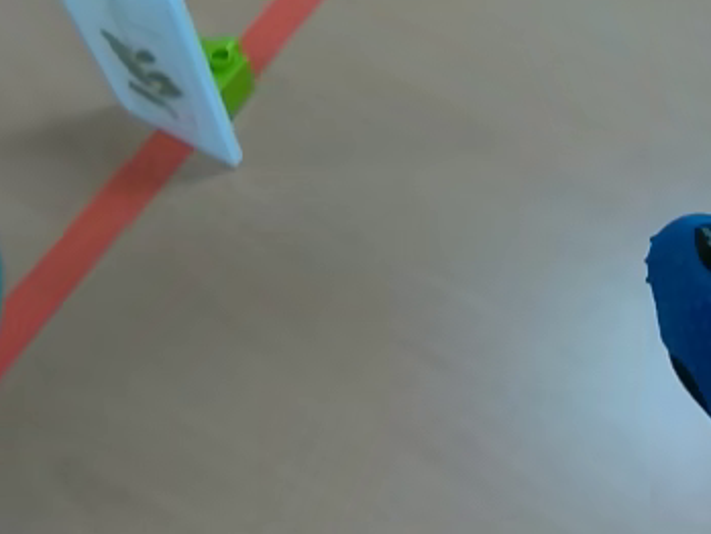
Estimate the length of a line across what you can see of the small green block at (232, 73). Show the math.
Physical size: about 2.8 cm
Edge pixels: (220, 40), (244, 103)
Size in pixels = sqrt((244 - 220)^2 + (103 - 40)^2) = 67 px
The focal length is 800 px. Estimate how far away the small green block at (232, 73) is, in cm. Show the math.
Distance = focal length * physical size / size in pixels = 800 * 2.8 / 67 = 33.4 cm
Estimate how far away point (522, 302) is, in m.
0.30
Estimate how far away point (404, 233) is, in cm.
31.2
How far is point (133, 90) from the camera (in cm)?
32.4
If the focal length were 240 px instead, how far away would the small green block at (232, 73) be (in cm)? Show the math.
Distance = focal length * physical size / size in pixels = 240 * 2.8 / 67 = 10.0 cm
